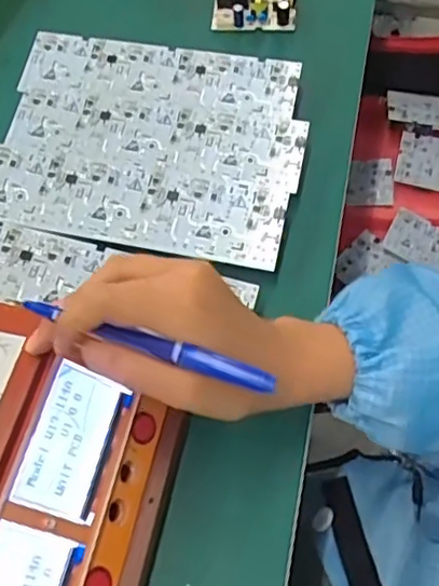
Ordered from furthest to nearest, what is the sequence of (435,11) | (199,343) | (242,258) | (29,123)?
1. (435,11)
2. (29,123)
3. (242,258)
4. (199,343)

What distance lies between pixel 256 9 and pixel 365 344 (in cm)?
35.8

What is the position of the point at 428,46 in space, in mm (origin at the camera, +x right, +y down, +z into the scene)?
(270, -316, 774)

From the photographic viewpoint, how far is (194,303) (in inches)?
12.67

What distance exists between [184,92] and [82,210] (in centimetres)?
13.6

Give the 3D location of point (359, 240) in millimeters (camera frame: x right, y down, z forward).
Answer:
(168, -64, 751)

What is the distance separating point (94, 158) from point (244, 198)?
0.416ft

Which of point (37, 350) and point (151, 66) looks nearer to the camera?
point (37, 350)

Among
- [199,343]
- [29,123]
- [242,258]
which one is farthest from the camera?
[29,123]

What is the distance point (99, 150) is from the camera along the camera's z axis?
1.628ft

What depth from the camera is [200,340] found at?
0.316 m

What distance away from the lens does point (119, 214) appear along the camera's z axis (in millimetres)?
468

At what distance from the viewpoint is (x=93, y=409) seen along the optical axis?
14.34 inches

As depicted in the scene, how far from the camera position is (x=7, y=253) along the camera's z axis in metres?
0.454

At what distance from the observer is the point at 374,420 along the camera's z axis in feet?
1.218

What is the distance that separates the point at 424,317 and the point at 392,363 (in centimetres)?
3.8

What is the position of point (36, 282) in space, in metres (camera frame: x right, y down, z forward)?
(-0.125, -0.009, 0.447)

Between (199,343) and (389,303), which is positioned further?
(389,303)

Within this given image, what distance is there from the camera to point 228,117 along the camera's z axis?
0.496 metres

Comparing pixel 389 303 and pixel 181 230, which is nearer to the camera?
pixel 389 303

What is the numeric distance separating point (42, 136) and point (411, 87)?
20.87 inches

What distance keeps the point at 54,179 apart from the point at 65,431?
0.208 metres

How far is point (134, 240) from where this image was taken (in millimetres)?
461
